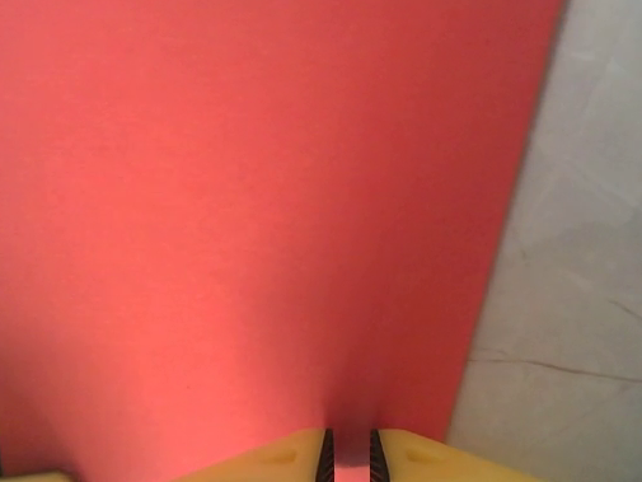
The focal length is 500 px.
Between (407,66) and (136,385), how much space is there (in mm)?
77

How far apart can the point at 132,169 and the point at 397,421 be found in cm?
6.1

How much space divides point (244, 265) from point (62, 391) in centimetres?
5.4

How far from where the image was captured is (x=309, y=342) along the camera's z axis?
84mm

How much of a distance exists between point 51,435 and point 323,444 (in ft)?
0.224

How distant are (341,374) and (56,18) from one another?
6.9 centimetres

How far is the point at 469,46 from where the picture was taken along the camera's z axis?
61 millimetres

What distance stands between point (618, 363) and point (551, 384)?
0.035ft

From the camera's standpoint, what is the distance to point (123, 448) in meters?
0.106

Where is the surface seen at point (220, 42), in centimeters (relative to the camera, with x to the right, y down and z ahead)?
(-1.3, -2.7, 6.9)

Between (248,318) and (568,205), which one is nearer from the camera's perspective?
(568,205)

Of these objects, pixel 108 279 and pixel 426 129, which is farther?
pixel 108 279

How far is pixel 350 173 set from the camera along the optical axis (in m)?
0.071

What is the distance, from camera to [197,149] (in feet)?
0.250

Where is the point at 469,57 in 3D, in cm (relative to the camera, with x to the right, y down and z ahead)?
(1.8, -2.2, 6.1)

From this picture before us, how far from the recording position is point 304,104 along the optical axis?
6.9cm

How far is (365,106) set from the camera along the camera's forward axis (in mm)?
67

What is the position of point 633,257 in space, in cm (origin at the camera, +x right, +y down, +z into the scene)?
(3.9, 0.2, 5.9)

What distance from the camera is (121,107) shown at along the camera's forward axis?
0.251 ft

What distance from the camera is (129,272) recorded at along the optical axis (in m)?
0.088
